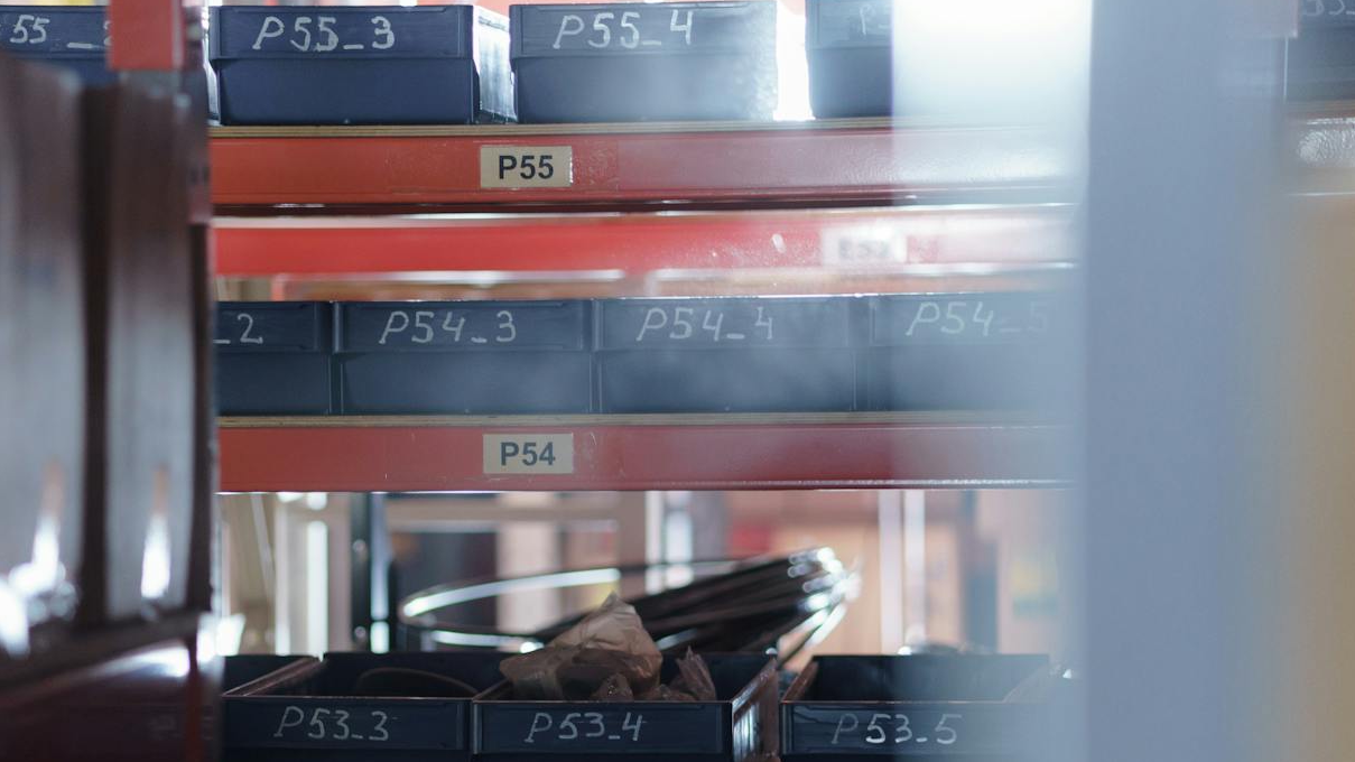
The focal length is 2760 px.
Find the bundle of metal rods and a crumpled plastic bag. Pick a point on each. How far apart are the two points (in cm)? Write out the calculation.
Bundle of metal rods: pixel (679, 609), depth ~ 222.9 cm
Crumpled plastic bag: pixel (606, 662), depth ~ 202.1 cm
Gap in the image plane ~ 7.1 cm
Depth gap = 222.9 - 202.1 = 20.8 cm
Total distance = sqrt(gap in the image plane**2 + depth gap**2) = sqrt(7.1**2 + 20.8**2) = 22.0 cm
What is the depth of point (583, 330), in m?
1.998
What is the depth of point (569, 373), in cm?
200.4
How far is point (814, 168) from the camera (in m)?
1.973
